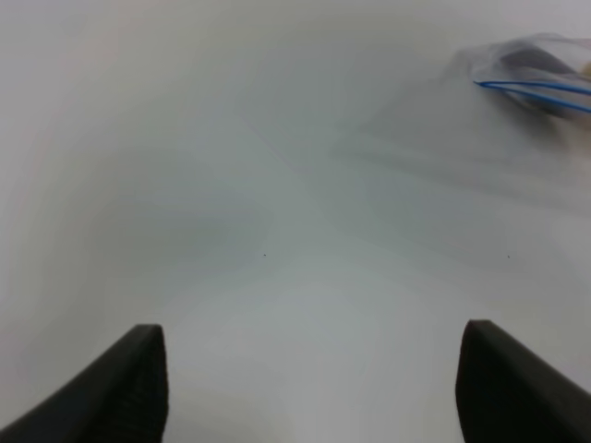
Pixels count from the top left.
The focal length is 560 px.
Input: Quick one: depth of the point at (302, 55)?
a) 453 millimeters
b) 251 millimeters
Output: a
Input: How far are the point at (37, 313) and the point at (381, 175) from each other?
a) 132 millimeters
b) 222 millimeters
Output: b
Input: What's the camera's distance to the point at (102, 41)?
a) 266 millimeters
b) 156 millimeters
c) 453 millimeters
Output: c
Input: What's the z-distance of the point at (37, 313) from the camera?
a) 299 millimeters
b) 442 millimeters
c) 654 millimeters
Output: a
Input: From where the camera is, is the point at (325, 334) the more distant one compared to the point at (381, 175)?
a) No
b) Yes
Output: a
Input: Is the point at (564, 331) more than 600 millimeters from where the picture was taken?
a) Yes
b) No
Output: b
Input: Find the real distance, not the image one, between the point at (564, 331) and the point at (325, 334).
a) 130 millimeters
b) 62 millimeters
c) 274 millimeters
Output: a
